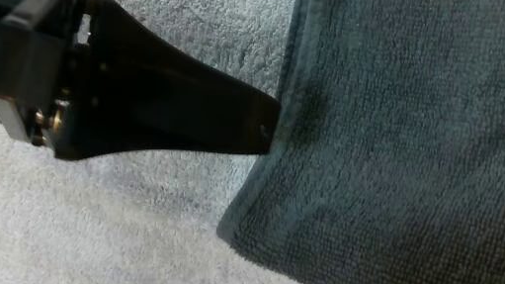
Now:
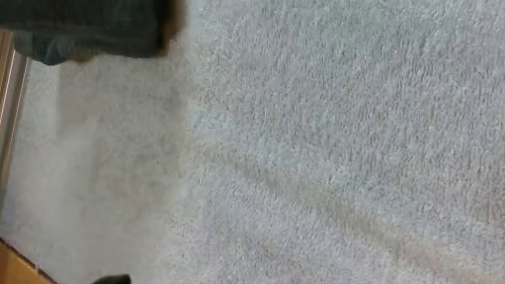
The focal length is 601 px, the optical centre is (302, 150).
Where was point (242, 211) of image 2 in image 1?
[64, 239]
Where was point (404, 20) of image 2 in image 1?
[221, 34]
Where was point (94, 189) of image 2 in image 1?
out of view
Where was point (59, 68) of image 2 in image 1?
out of view
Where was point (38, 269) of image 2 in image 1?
out of view
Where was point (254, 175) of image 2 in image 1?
[75, 200]
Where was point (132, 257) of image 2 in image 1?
out of view
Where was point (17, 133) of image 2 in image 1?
out of view
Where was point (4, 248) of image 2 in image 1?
out of view
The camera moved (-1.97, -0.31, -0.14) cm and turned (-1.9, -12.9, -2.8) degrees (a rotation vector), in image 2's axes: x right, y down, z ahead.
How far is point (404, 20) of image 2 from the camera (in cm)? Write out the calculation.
Match in image 1: (221, 34)
Lens distortion: small
Corrected for the turn = (221, 34) rotated by (1.9, 12.9, 2.8) degrees = (363, 13)
Parallax in x = 363 − 404 = -41 px
Pixels from centre = 363 − 302 = 61 px
Depth = (focal length × move right − pixels from centre × move ahead) ÷ parallax = (601 × (-1.97) − 61 × (-0.14)) ÷ (-41) = (-1183.97 − (-8.54)) ÷ (-41) = -1175.43 ÷ (-41) = 28.7 cm
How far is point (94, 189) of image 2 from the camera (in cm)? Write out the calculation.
Match in image 1: out of view, so can't triangulate
Depth ≈ 46.0 cm
